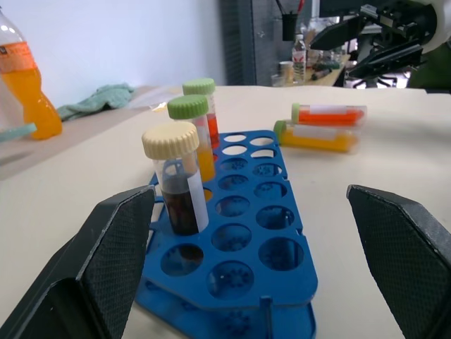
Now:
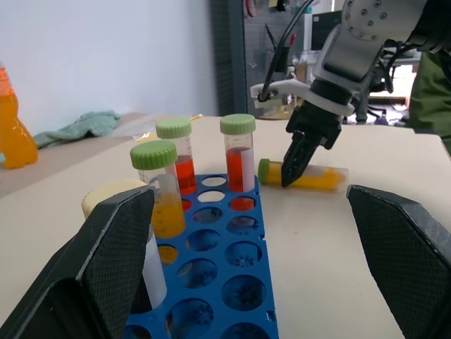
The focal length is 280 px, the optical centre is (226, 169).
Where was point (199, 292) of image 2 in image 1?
[236, 219]
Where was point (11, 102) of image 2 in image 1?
[35, 76]
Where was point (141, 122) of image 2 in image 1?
[155, 94]
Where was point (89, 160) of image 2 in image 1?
[110, 130]
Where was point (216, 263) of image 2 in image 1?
[247, 199]
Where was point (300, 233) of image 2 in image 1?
[317, 182]
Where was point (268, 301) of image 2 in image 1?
[295, 224]
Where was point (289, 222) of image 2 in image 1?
[306, 174]
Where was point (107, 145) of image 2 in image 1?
[125, 116]
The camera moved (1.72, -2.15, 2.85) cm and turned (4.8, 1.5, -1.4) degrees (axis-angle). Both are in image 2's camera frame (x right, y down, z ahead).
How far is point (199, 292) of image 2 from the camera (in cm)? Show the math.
Same point in image 1: (236, 219)
Lens distortion: small
Without the rotation = (236, 219) rotated by (-4.8, -1.5, 1.4) degrees = (227, 244)
Parallax in y = 244 - 292 = -48 px
Pixels from centre = 244 - 169 = 75 px
Depth = (focal length * move down - pixels from centre * move ahead) / parallax = (280 * (-2.15) - 75 * 2.85) / (-48) = (-602 - 213.75) / (-48) = -815.75 / (-48) = 17.0 cm
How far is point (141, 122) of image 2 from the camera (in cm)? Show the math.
Same point in image 1: (155, 94)
Lens distortion: small
Without the rotation = (155, 94) rotated by (-4.8, -1.5, 1.4) degrees = (150, 116)
Parallax in x = 150 - 141 = 9 px, too small to triangulate
Estimated depth: about 75.9 cm
